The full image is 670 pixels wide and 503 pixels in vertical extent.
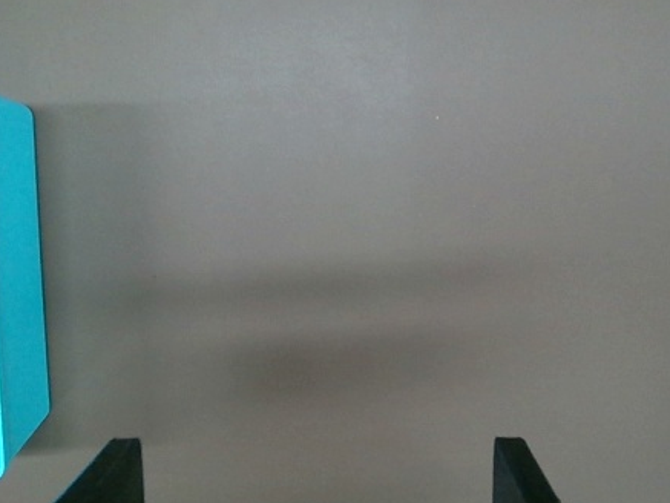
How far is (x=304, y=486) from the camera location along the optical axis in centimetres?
60.5

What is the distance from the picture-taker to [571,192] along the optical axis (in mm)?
554

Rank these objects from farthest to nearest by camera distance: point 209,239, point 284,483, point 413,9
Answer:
point 284,483, point 209,239, point 413,9

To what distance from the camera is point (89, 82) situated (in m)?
0.529

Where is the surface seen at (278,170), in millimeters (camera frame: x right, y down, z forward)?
(-52, -74, 546)

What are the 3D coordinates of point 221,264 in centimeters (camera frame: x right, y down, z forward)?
(-10.5, 1.2, 56.2)

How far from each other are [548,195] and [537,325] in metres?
0.128

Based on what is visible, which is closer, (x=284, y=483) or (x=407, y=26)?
(x=407, y=26)

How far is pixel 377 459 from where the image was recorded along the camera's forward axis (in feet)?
1.972

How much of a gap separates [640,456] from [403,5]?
19.96 inches

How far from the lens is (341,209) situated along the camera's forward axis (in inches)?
21.81

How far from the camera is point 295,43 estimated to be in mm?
525

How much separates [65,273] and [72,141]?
12.2 cm

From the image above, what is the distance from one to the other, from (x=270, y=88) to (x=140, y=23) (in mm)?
127

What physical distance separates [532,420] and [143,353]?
0.388 m

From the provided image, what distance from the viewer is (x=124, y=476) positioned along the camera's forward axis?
144 mm

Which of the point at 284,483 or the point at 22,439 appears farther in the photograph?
the point at 284,483

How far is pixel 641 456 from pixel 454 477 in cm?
19.5

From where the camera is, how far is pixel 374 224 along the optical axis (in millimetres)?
557

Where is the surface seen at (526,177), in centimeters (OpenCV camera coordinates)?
(18.1, -7.0, 55.1)

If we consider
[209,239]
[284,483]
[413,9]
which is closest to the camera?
[413,9]

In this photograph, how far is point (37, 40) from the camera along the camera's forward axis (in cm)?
52.2
